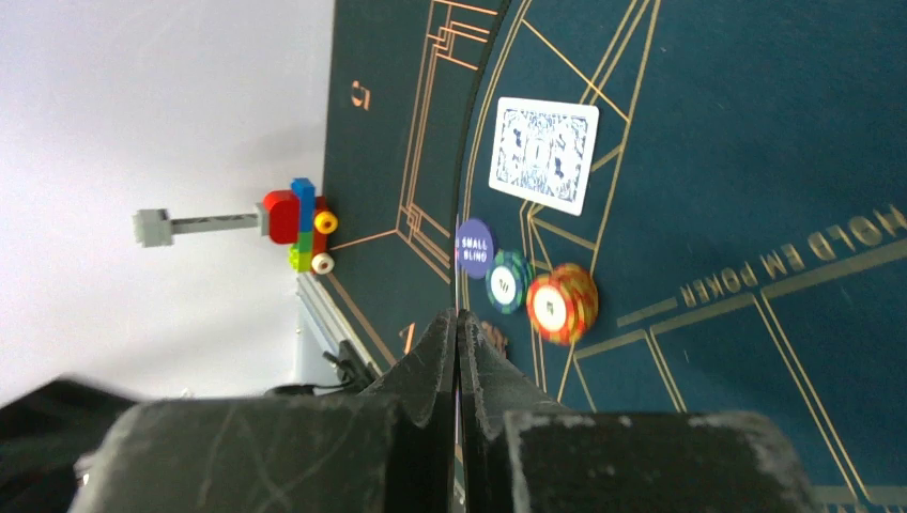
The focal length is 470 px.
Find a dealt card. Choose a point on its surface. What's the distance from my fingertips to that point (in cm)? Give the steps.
Where the fingertips would meet: pixel (456, 345), depth: about 14.8 cm
Dealt card: pixel (542, 128), depth: about 30.0 cm
Ahead = object depth - fingertip depth = 30.0 - 14.8 = 15.2 cm
Right of the fingertips: about 5.4 cm
Down from the fingertips: about -11.3 cm
Distance = sqrt(ahead^2 + right^2 + down^2) = sqrt(15.2^2 + 5.4^2 + (-11.3)^2) = 19.7 cm
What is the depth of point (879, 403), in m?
0.180
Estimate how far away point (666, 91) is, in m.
0.232
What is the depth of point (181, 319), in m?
0.695
